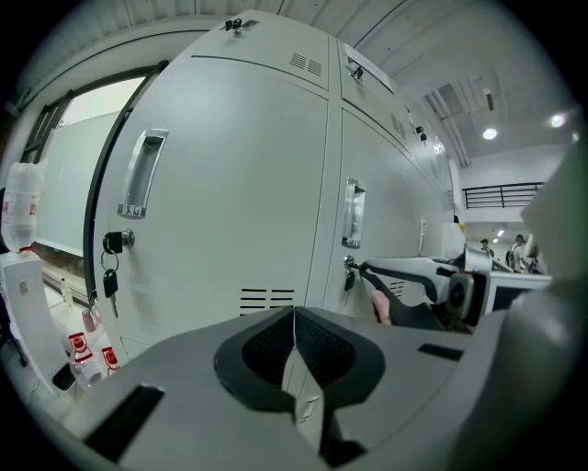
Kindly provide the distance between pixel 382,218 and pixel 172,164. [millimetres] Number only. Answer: 330
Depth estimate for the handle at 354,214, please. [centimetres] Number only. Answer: 20.6
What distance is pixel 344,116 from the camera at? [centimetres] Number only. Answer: 19.8
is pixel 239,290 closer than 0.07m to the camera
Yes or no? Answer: no
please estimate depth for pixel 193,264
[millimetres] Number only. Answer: 130
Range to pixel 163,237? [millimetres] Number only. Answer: 117
